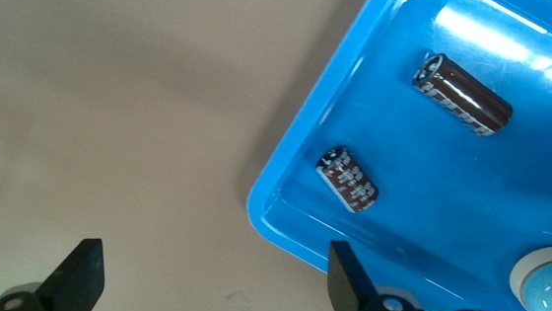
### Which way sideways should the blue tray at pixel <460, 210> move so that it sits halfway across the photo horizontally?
left

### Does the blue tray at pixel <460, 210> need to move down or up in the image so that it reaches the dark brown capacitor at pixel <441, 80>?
up

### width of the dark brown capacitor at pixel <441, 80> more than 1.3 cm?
yes

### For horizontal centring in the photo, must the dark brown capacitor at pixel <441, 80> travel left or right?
left

